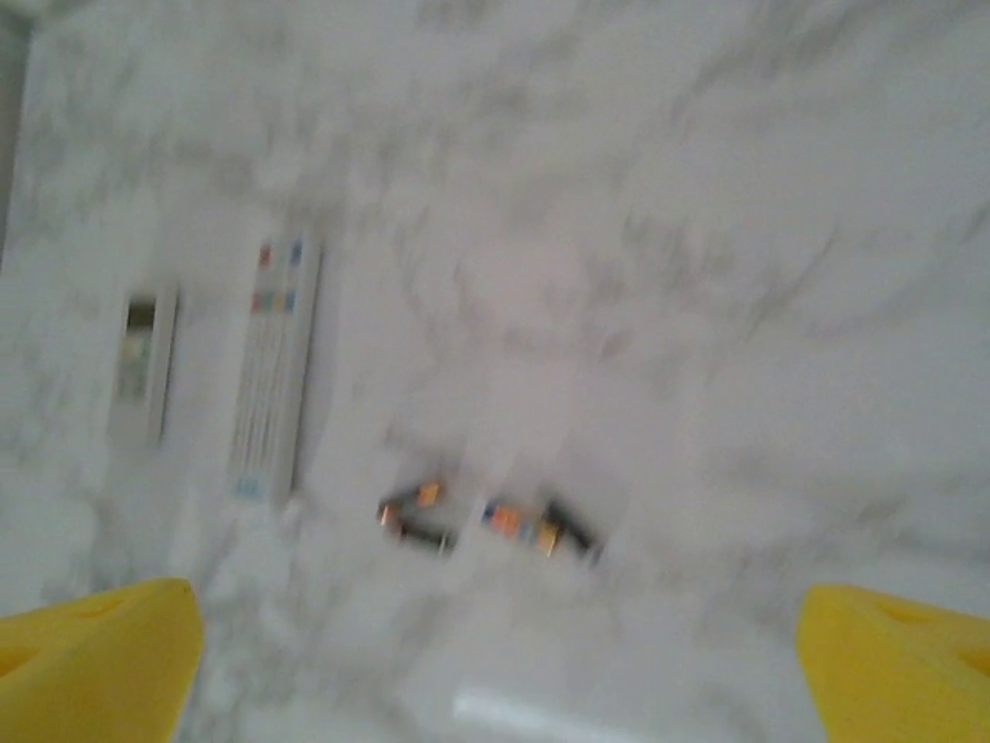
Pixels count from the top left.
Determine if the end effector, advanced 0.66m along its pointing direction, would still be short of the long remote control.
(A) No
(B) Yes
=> A
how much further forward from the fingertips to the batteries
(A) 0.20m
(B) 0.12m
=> A
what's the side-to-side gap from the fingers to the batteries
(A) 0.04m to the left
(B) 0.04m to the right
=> A
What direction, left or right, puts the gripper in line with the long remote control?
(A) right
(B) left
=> B
